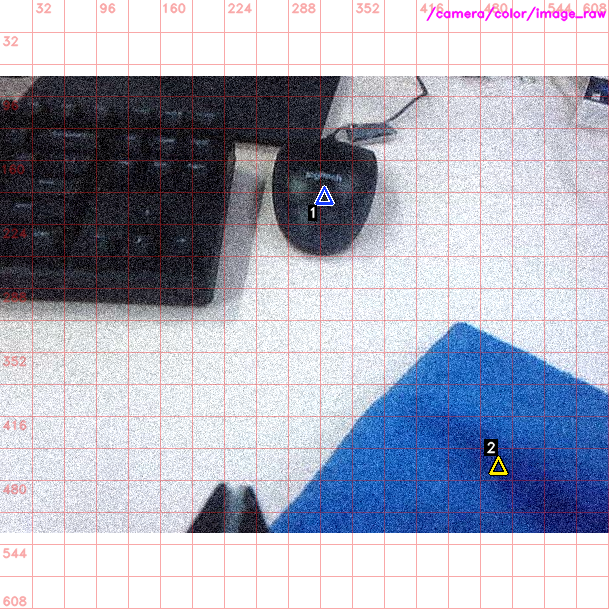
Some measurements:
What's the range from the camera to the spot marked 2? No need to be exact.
I'd estimate 20 centimetres.
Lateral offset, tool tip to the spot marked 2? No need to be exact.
From here, 8 centimetres to the right.
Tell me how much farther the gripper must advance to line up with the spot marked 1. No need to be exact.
About 23 centimetres.
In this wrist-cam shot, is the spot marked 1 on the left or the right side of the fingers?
It's right for the spot marked 1.
